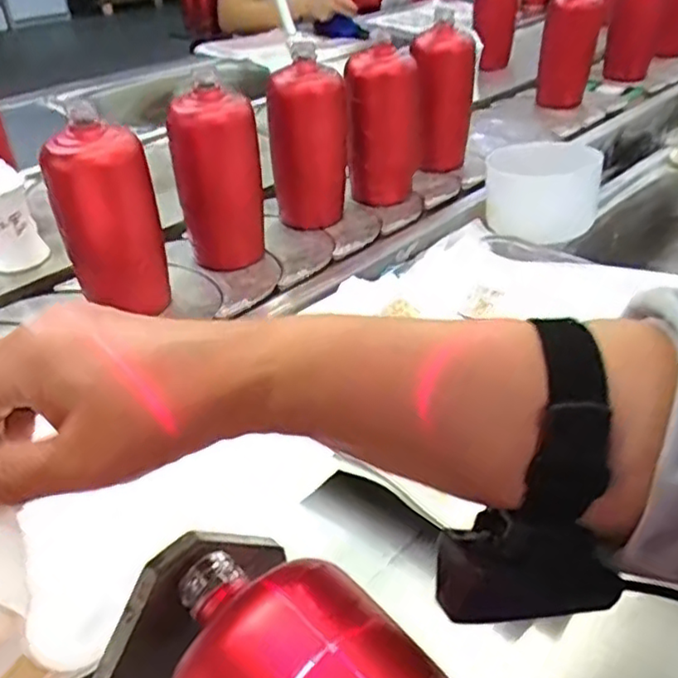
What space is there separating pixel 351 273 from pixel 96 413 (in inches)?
18.33

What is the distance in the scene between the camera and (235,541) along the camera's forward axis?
297mm

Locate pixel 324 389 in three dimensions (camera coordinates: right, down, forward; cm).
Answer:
(-0.5, 1.8, 23.1)

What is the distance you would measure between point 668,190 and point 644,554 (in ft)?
3.055

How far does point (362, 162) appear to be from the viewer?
814 millimetres

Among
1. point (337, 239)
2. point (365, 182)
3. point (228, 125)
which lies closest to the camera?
point (228, 125)

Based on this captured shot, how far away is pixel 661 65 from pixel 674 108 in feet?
1.669

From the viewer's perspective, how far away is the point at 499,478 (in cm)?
24.6

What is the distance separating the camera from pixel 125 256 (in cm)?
58.5

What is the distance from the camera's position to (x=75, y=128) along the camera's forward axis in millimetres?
543

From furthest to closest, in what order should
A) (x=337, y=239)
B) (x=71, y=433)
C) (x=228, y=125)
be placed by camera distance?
(x=337, y=239)
(x=228, y=125)
(x=71, y=433)

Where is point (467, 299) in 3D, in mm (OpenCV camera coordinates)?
(128, -39, 657)

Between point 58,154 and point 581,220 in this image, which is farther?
point 581,220

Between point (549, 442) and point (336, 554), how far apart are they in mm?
248

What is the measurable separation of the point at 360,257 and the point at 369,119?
0.639ft

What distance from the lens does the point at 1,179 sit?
649 mm

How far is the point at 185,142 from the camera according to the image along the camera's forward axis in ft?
2.095

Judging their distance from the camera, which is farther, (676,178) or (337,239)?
(676,178)

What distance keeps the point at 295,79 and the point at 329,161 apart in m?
0.095

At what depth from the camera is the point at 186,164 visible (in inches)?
25.63

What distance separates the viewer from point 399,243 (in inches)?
28.63

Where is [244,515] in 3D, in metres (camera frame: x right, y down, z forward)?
(-0.064, 0.119, 0.448)

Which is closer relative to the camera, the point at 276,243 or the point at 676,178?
the point at 276,243
